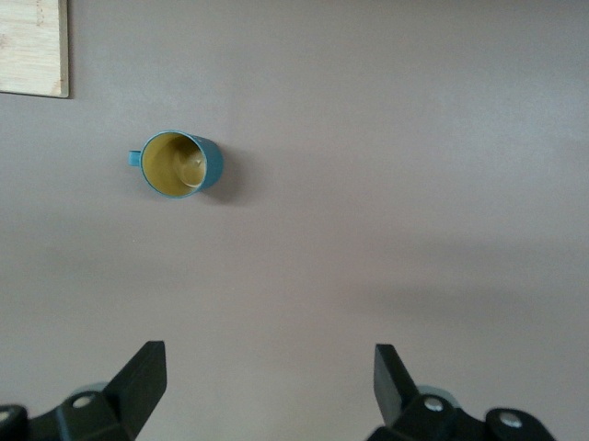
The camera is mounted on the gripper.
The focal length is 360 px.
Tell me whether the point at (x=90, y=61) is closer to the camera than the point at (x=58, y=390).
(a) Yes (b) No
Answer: (a) Yes
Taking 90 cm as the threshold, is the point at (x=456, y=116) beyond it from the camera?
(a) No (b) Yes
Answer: (a) No
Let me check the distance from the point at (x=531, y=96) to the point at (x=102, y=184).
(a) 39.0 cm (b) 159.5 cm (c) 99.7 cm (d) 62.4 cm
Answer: (d) 62.4 cm
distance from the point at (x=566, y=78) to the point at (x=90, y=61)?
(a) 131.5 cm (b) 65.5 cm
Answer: (b) 65.5 cm
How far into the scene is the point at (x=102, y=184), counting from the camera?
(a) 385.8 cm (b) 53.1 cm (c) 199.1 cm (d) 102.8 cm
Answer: (b) 53.1 cm
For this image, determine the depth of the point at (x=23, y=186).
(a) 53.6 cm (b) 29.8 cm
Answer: (a) 53.6 cm
